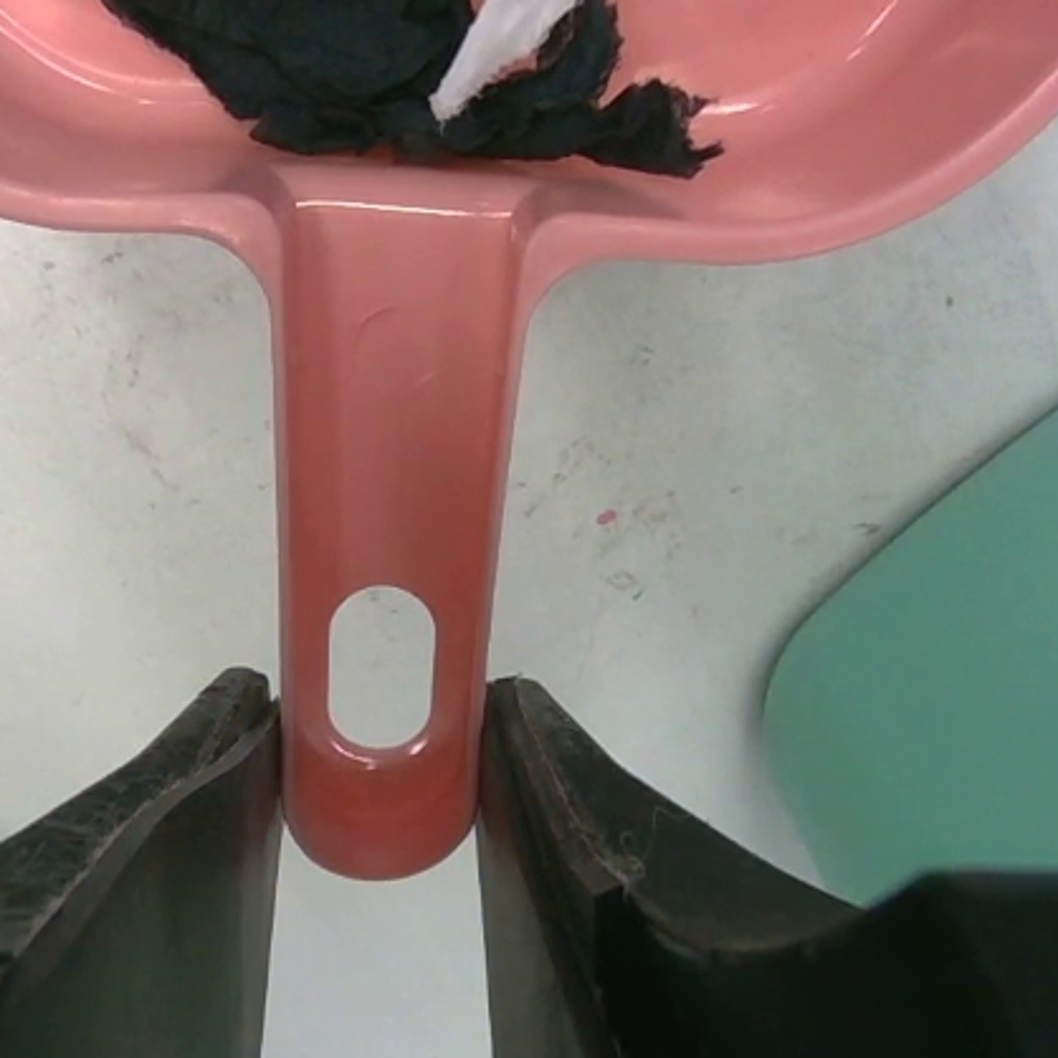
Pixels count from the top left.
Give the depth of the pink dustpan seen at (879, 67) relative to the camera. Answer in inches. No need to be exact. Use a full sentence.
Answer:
The distance from the camera to the pink dustpan seen at (879, 67) is 5 in.
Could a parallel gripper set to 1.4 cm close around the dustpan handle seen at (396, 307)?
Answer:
no
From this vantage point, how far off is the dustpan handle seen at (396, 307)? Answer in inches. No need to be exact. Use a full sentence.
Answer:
The range from the camera to the dustpan handle seen at (396, 307) is 4 in.
